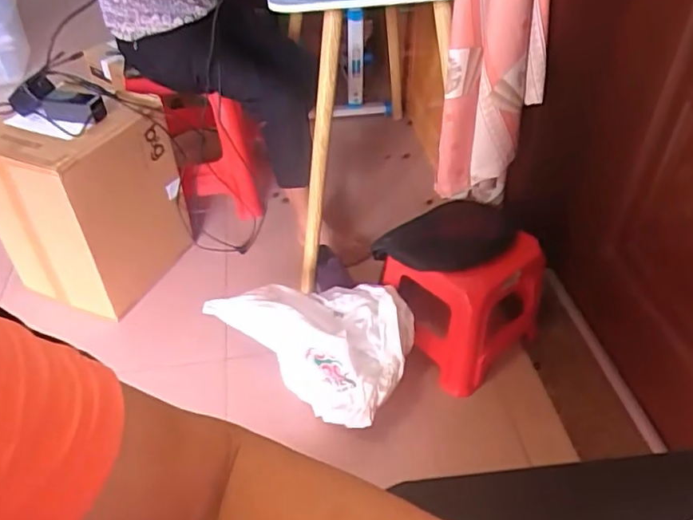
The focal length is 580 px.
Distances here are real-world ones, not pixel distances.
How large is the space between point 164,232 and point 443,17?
905 mm

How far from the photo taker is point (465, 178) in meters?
1.336

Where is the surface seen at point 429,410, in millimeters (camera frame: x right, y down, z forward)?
(192, 348, 1347)

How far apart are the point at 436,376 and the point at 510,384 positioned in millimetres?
170

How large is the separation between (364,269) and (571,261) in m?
0.531

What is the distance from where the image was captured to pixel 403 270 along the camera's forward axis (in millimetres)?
1275

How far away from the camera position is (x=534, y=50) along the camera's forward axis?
42.57 inches

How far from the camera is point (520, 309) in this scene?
130.9cm

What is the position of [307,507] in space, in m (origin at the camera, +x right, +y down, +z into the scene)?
(-0.019, 0.122, 0.284)

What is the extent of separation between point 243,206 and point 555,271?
0.913 metres

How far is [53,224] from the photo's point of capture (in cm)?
129.5

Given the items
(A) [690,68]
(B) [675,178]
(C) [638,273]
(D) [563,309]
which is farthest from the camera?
(D) [563,309]

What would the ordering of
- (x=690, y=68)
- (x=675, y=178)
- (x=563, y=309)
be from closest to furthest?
(x=690, y=68)
(x=675, y=178)
(x=563, y=309)

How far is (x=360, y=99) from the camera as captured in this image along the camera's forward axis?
2.226 meters

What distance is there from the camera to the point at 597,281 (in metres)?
1.359

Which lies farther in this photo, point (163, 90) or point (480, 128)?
point (163, 90)

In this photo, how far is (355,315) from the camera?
1.277m

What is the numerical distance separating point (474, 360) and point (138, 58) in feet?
3.739

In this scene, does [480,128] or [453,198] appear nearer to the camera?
[480,128]

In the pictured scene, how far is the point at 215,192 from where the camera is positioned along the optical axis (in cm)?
176.1

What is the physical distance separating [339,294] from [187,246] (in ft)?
1.791

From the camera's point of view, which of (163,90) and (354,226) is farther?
(354,226)

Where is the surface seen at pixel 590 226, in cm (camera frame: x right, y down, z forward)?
(55.9, -7.6, 135.4)
